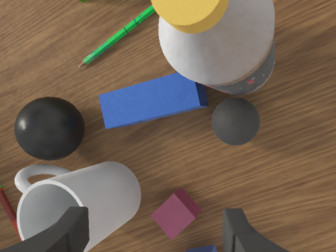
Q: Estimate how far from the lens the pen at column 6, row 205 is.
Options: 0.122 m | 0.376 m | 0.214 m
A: 0.376 m
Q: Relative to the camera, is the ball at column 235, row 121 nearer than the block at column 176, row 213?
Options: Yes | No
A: Yes
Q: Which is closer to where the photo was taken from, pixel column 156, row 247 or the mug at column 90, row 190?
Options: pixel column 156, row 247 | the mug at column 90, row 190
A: the mug at column 90, row 190
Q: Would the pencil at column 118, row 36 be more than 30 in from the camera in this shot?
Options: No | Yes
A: No
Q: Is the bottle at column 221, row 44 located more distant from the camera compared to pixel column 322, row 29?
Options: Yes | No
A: No
